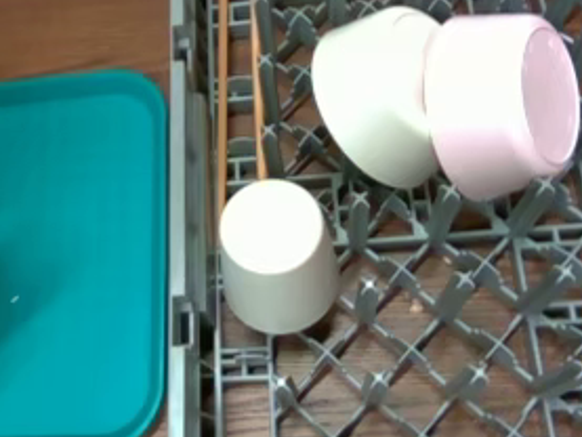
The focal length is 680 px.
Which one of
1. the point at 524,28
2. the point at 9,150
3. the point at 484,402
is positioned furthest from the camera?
the point at 9,150

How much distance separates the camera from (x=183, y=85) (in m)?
0.44

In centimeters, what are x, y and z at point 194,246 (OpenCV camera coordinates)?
(-6.1, 1.8, 42.3)

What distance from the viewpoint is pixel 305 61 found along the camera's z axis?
550 millimetres

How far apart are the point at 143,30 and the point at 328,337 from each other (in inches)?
12.23

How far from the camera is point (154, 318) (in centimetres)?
48.4

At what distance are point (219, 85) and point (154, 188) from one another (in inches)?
3.72

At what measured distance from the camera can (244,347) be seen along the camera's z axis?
1.516 ft

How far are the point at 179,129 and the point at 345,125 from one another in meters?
0.10

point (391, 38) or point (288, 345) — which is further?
point (288, 345)

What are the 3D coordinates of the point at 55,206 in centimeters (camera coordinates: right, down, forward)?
(-18.7, -0.9, 52.2)

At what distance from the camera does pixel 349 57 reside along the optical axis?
0.43m

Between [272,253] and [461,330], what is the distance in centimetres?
16.0

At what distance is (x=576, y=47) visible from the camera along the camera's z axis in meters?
0.49

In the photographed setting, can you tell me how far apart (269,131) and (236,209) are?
119 mm

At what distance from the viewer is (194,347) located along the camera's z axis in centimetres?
38.8

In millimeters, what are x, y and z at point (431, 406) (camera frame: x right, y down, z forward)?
(88, 120, 447)

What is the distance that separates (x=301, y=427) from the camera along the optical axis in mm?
447

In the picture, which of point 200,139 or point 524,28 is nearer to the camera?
point 524,28

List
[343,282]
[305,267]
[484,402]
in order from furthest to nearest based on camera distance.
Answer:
[343,282]
[484,402]
[305,267]

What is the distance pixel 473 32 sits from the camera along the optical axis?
0.41 meters

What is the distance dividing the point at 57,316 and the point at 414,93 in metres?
0.29

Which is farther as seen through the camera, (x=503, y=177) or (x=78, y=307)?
(x=78, y=307)
